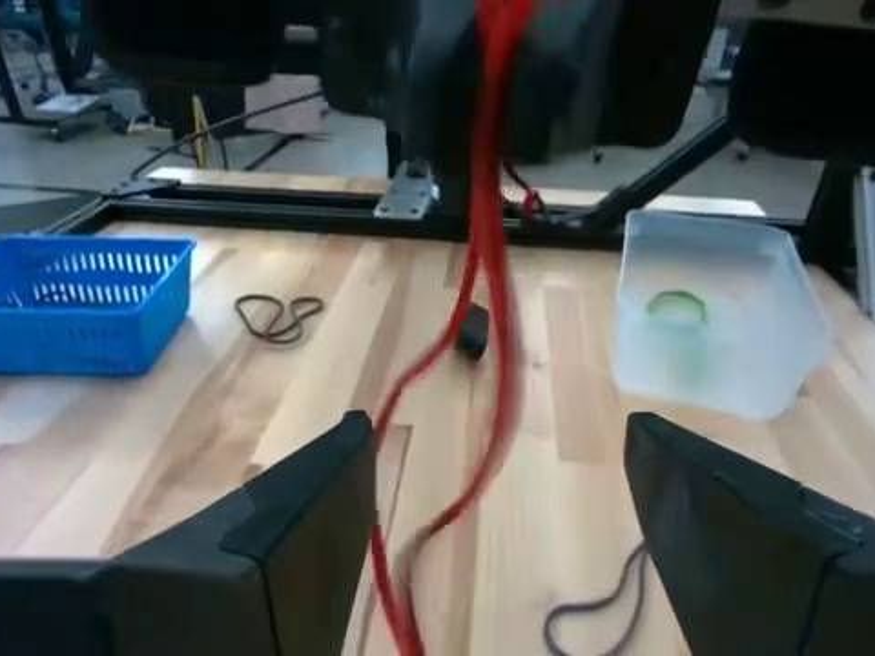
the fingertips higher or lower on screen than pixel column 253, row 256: lower
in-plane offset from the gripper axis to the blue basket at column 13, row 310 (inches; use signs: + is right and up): -10.8, -2.0
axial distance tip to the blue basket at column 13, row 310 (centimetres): 23.8
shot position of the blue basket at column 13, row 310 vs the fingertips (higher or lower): higher
